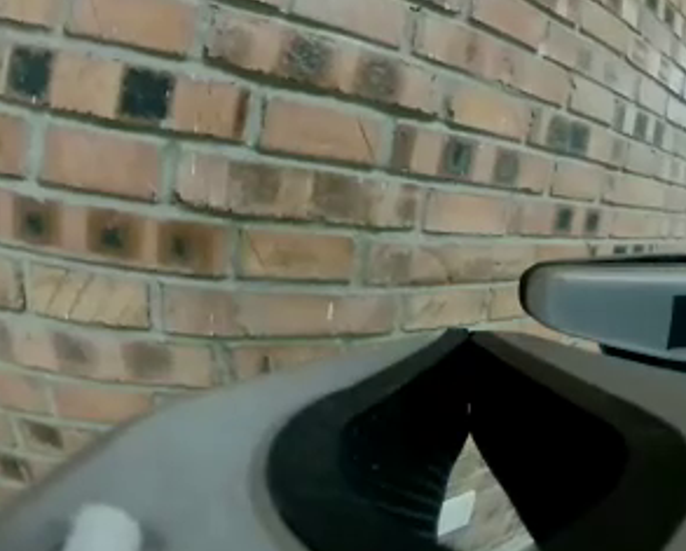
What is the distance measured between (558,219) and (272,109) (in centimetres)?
39.5

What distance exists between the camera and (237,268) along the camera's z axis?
34.5 centimetres

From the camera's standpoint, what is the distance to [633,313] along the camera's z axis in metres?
0.096

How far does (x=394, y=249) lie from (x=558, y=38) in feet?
1.127

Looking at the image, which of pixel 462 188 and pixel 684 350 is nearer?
pixel 684 350

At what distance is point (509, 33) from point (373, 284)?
1.071 ft

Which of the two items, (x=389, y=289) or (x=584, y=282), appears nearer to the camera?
(x=584, y=282)

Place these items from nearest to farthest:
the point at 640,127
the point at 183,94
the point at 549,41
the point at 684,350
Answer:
the point at 684,350 → the point at 183,94 → the point at 549,41 → the point at 640,127

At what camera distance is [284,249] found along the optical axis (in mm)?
348

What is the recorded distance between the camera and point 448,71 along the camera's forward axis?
0.312 m

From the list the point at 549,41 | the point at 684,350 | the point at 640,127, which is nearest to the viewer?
the point at 684,350

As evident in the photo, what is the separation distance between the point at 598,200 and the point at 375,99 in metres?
0.391

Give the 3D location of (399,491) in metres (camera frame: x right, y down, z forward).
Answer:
(0.011, 0.055, 0.090)

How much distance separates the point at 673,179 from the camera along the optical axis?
0.490 metres

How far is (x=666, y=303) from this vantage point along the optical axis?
88 millimetres

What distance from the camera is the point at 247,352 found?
381 mm

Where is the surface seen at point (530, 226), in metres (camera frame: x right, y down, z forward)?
(0.241, -0.055, 0.418)

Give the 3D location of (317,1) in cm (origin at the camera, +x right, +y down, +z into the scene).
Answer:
(-3.8, -23.5, 26.0)

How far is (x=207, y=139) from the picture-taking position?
29.3 centimetres

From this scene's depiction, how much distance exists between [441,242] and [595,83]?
1.086ft

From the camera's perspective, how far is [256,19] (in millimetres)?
258

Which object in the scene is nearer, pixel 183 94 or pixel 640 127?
pixel 183 94

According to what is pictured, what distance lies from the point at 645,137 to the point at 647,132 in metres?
0.012
